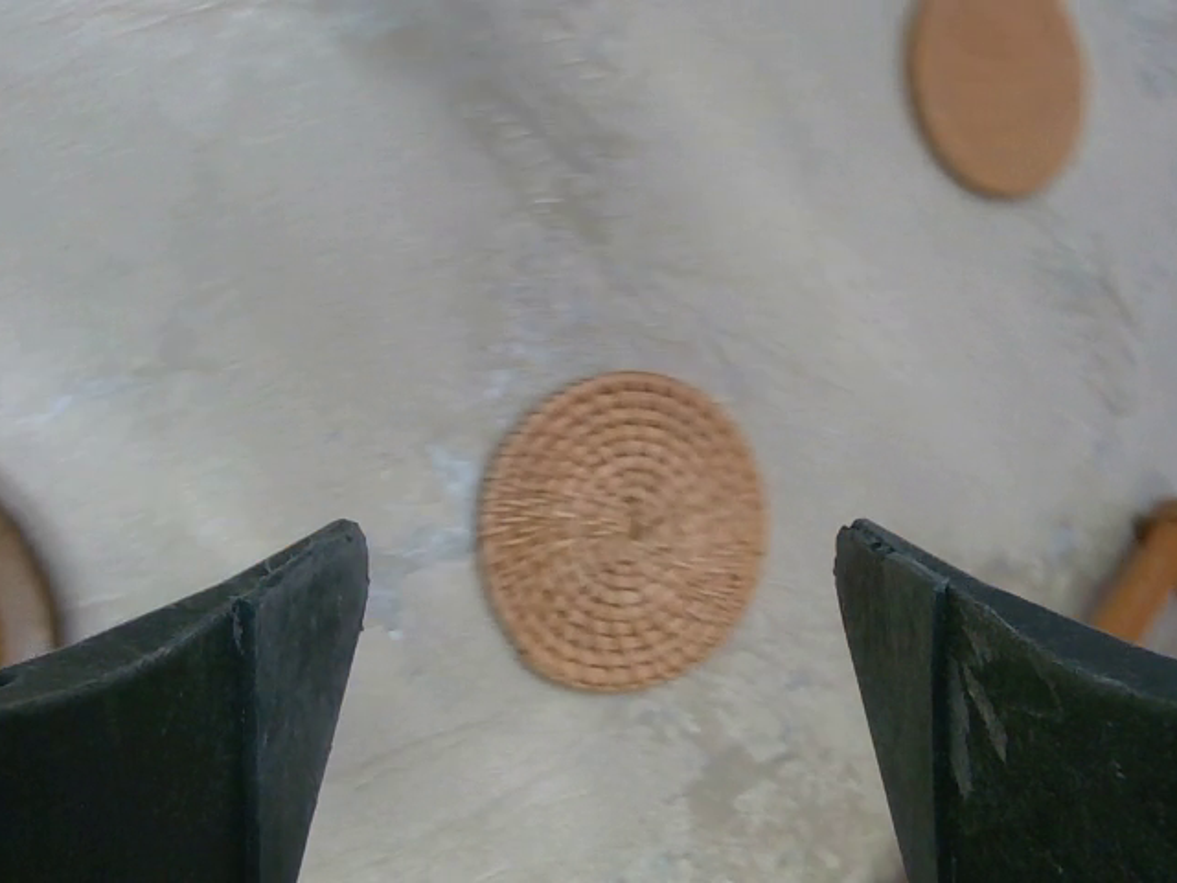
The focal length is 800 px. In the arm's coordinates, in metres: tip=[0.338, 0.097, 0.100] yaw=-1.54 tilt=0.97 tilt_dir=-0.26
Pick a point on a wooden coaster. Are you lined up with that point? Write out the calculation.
Wooden coaster: at (624, 510)
Spot straight below the gripper: (485, 510)
Error right in the image: about 0.044 m
Error up in the image: about -0.001 m
Image right, in the arm's axes = (cos(yaw), sin(yaw)) = (cos(-1.54), sin(-1.54)) = (0.031, -1.000)
Image up, in the arm's axes = (-sin(yaw), cos(yaw)) = (1.000, 0.031)
Move = error right * image right + error up * image up = 0.044 * (0.031, -1.000) + (-0.001) * (1.000, 0.031) = (0.000, -0.044) m
Target = tip + move = (0.338, 0.097) + (0.000, -0.044) = (0.338, 0.053) m
Length of the move = sqrt(0.000^2 + (-0.044)^2) = 0.044 m
Lined up (within 0.02 m)? 0.044 >= 0.02, so no
